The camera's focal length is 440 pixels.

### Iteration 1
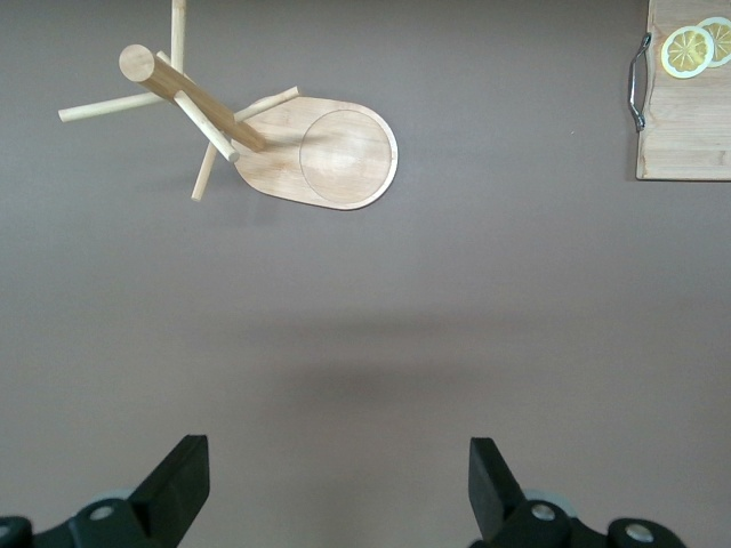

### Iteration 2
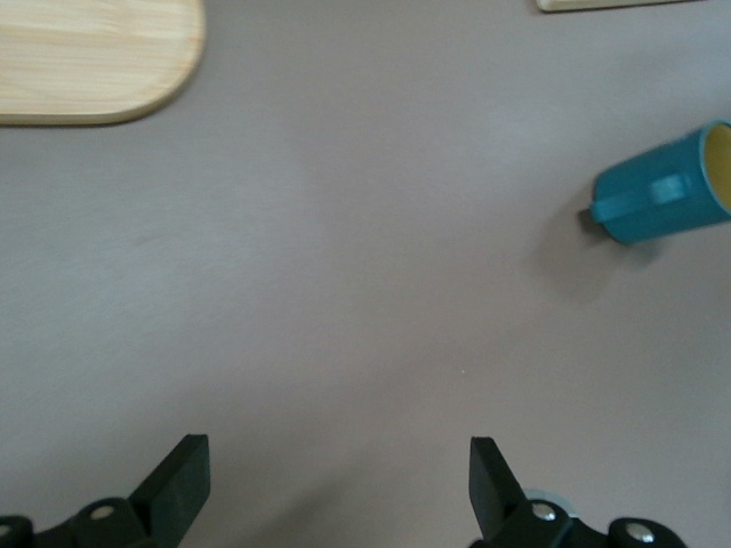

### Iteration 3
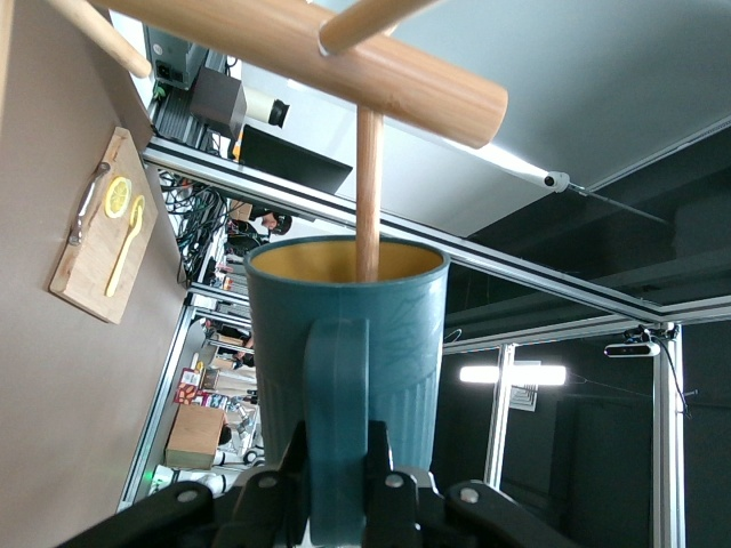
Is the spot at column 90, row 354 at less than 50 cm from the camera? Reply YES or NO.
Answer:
NO
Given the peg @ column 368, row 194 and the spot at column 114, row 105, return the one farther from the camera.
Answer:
the spot at column 114, row 105
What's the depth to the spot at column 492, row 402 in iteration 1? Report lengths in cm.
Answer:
about 61.6 cm
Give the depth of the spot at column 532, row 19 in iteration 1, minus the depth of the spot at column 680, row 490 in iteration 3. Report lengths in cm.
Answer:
-38.4 cm
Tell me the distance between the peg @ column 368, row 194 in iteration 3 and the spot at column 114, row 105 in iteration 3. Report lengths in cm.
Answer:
about 55.7 cm
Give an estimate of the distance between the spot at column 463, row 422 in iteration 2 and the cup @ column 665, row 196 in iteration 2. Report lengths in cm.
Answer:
about 23.1 cm
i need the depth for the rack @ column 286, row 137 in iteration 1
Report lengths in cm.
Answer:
about 57.3 cm
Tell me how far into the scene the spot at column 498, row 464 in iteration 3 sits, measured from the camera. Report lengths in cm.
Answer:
about 151.0 cm
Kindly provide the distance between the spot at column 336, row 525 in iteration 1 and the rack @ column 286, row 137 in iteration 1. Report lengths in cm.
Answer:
about 55.3 cm
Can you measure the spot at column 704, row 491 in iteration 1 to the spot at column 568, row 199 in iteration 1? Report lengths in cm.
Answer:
about 46.0 cm
